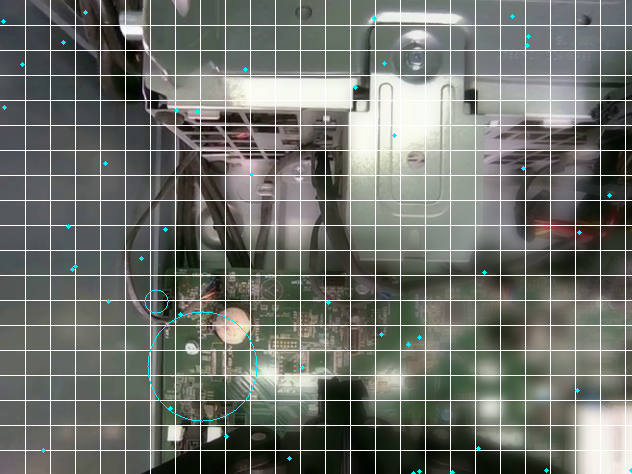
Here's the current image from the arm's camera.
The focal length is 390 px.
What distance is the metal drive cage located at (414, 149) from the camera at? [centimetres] Approx. 13.6cm
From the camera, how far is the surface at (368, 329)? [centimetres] Approx. 21.6cm
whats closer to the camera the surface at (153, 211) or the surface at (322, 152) The surface at (322, 152)
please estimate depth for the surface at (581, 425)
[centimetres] Approx. 20.7cm
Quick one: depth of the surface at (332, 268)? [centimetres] Approx. 22.8cm
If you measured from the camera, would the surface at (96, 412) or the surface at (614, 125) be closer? The surface at (614, 125)
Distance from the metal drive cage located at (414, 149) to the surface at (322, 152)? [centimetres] Approx. 3.9cm
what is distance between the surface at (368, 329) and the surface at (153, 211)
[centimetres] Approx. 13.2cm
